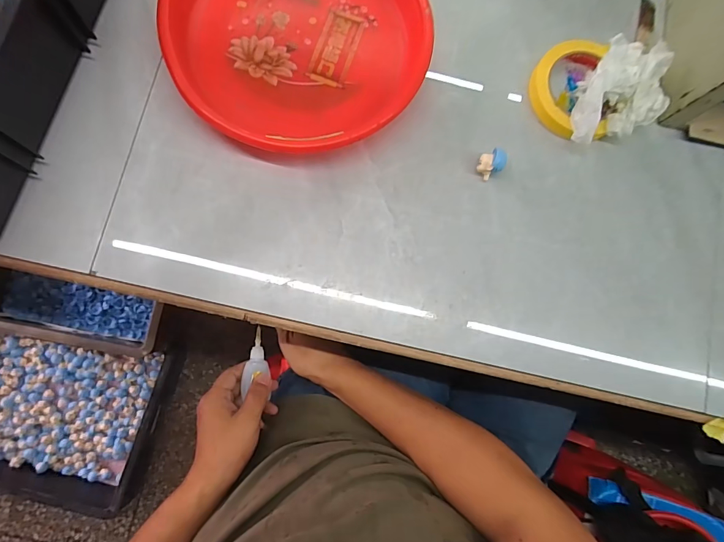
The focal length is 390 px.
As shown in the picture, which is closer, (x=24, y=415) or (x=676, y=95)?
(x=676, y=95)

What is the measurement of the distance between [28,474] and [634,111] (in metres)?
1.336

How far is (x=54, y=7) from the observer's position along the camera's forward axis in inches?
12.59

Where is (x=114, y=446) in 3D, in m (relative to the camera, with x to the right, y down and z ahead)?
(-0.622, 0.441, 0.943)

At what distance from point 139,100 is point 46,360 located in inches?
35.81

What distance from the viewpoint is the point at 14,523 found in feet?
2.959

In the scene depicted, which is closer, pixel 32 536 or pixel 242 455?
pixel 242 455

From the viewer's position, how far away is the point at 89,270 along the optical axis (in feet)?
1.132

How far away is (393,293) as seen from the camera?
37.1cm

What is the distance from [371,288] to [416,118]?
0.183 metres

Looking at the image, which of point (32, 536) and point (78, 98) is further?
point (32, 536)

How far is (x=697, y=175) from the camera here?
429mm

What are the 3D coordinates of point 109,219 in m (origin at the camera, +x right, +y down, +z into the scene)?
(-0.233, -0.047, 0.354)

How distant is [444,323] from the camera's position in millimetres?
374

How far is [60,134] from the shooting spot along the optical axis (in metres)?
0.361

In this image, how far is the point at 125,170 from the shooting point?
0.364 meters

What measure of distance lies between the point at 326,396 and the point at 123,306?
0.665 meters

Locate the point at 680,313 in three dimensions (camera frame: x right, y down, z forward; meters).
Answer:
(0.309, 0.042, 0.382)

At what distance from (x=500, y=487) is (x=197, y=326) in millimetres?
871

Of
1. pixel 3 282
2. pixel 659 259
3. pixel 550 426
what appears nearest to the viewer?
pixel 659 259

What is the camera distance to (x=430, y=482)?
390 mm

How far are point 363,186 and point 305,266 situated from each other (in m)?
0.099

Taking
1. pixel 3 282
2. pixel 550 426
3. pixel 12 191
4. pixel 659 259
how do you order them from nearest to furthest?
pixel 12 191
pixel 659 259
pixel 550 426
pixel 3 282
